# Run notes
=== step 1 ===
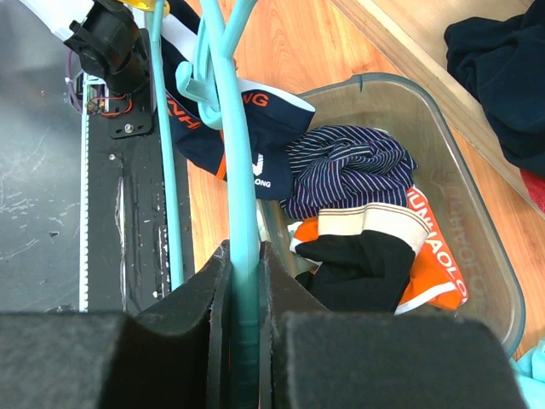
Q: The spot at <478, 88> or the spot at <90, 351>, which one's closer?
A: spot at <90, 351>
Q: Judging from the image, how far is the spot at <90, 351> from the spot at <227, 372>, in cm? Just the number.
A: 5.9
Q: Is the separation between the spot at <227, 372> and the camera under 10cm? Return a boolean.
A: true
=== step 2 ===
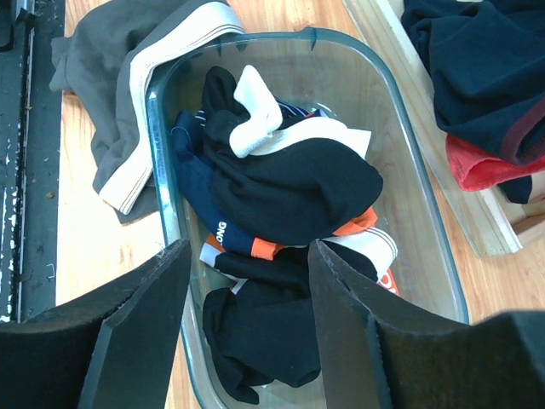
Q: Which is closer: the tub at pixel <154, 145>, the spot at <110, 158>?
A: tub at pixel <154, 145>
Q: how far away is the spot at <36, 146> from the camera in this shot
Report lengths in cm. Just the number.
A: 36.9
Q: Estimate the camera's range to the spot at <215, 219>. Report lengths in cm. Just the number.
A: 31.5
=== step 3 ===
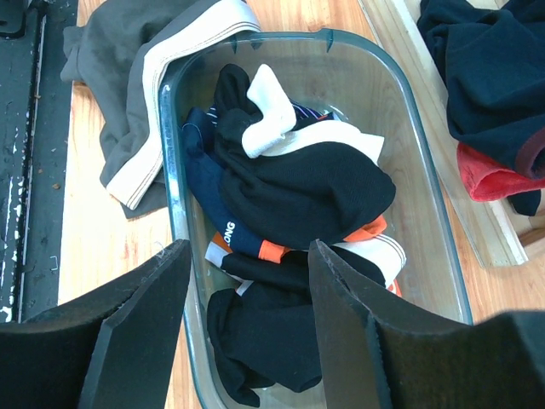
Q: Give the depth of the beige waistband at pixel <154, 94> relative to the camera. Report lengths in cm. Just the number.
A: 30.9
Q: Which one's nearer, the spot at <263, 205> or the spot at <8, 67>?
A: spot at <263, 205>
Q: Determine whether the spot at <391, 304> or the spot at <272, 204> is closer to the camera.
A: spot at <391, 304>
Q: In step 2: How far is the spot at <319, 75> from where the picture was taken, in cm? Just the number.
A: 40.9
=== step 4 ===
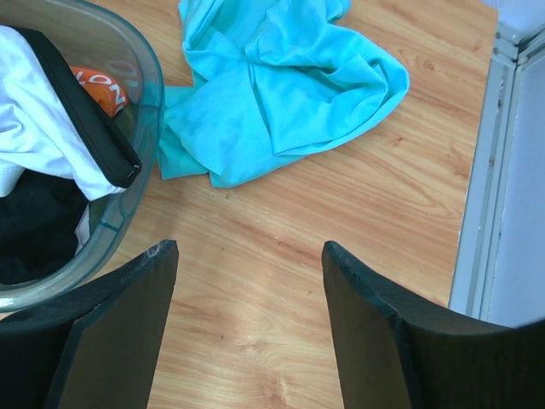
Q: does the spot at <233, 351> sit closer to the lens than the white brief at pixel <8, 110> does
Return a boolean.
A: false
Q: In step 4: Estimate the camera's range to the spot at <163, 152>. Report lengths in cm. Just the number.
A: 34.4
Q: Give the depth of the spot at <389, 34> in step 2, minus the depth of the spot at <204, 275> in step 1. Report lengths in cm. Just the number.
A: 33.5
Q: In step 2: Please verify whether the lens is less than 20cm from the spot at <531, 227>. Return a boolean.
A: false
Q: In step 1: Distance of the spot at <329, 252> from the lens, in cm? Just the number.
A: 41.4
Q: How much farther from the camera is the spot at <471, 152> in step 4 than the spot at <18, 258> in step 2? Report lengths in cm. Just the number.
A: 12.8
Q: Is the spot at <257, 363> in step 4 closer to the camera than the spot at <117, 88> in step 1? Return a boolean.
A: true
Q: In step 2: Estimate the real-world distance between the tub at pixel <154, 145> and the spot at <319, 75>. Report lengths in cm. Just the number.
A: 20.7
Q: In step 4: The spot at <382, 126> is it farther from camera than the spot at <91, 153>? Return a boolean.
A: true
